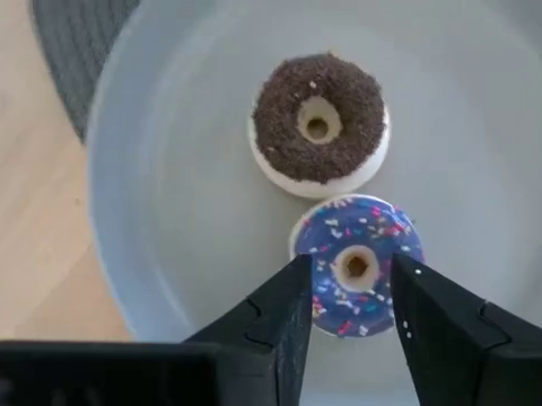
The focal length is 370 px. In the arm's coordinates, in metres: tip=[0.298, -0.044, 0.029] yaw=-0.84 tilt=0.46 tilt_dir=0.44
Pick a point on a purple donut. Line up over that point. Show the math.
Purple donut: at (356, 265)
Going straight down, the gripper lands at: (336, 268)
Gap right in the image ≈ 0.007 m
Gap up in the image ≈ 0.000 m
Image right, in the arm's axes = (cos(yaw), sin(yaw)) = (cos(-0.84), sin(-0.84)) = (0.667, -0.745)
Image up, in the arm's axes = (-sin(yaw), cos(yaw)) = (0.745, 0.667)
Move = gap right · image right + gap up · image up = 0.007 · (0.667, -0.745) + 0.000 · (0.745, 0.667) = (0.005, -0.005) m
Target = tip + move = (0.298, -0.044) + (0.005, -0.005) = (0.303, -0.049) m
Distance to move = √(0.005² + (-0.005)²) = 0.007 m
Already lined up (within 0.02 m)? 0.007 < 0.02, so yes
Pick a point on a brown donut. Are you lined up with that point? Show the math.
Brown donut: at (318, 116)
Going straight down, the gripper lands at: (336, 268)
Gap right in the image ≈ -0.006 m
Gap up in the image ≈ 0.049 m
Image right, in the arm's axes = (cos(yaw), sin(yaw)) = (cos(-0.84), sin(-0.84)) = (0.667, -0.745)
Image up, in the arm's axes = (-sin(yaw), cos(yaw)) = (0.745, 0.667)
Move = gap right · image right + gap up · image up = -0.006 · (0.667, -0.745) + 0.049 · (0.745, 0.667) = (0.033, 0.037) m
Target = tip + move = (0.298, -0.044) + (0.033, 0.037) = (0.331, -0.007) m
Distance to move = √(0.033² + 0.037²) = 0.050 m
Lined up (within 0.02 m)? 0.050 ≥ 0.02, so no
